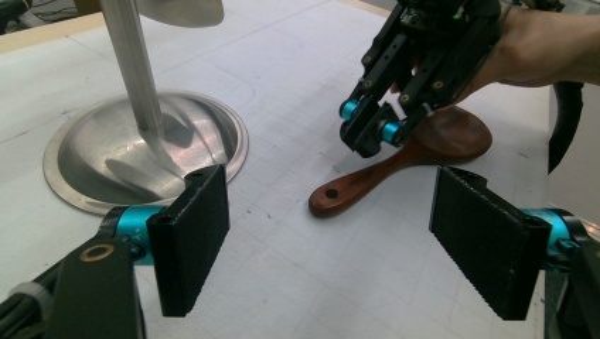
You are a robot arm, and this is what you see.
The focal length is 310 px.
<question>Can you tell me whether point (370, 17) or point (484, 143) is closer to the camera?
[a] point (484, 143) [b] point (370, 17)</question>
<answer>[a]</answer>
<question>Point (378, 74) and point (497, 115): distance?
[a] 16.3in [b] 7.9in</question>
<answer>[b]</answer>
<question>What distance is point (385, 109) from the camera at?
[a] 5.7in [b] 3.9in [c] 2.6in [d] 8.5in</question>
<answer>[d]</answer>
<question>What distance separates point (296, 40) from the camera?
[a] 16.2in [b] 23.4in</question>
<answer>[a]</answer>
<question>How far would I have to move to get from point (385, 109) to point (370, 17) in a straight line?
[a] 49.1in [b] 26.5in [c] 14.3in</question>
<answer>[c]</answer>
<question>I'd like the distance from the camera to point (497, 115).
[a] 28.3in [b] 13.6in [c] 9.5in [d] 19.6in</question>
<answer>[b]</answer>
<question>In this picture, how far from the camera is point (378, 74)?
[a] 4.6in [b] 9.1in [c] 2.3in</question>
<answer>[b]</answer>
